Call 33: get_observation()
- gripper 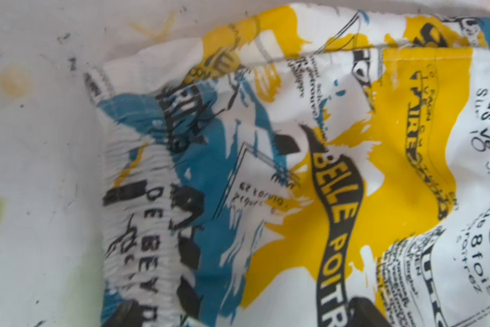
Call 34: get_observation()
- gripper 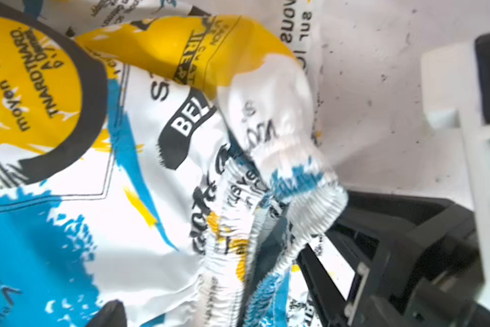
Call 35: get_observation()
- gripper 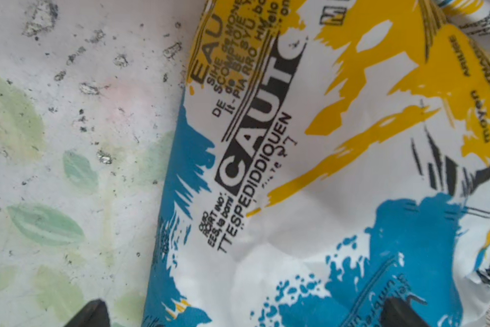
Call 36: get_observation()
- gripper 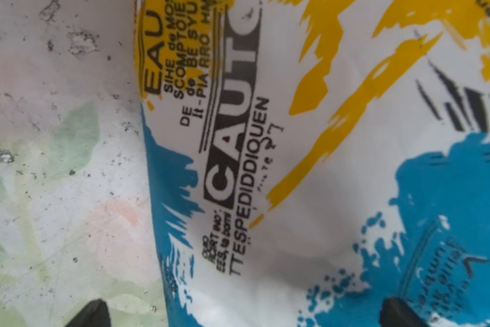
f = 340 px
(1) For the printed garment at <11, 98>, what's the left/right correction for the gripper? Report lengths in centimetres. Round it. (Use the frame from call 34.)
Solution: left by 8 cm
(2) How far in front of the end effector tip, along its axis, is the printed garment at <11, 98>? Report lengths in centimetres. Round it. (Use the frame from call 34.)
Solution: 5 cm
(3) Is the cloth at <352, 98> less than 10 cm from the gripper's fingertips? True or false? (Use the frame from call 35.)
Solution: true
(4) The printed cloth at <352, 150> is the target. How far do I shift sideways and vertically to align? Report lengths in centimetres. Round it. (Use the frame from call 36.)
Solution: right by 3 cm, then up by 4 cm
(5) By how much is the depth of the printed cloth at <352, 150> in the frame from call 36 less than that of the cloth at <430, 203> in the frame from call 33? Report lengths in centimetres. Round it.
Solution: 6 cm
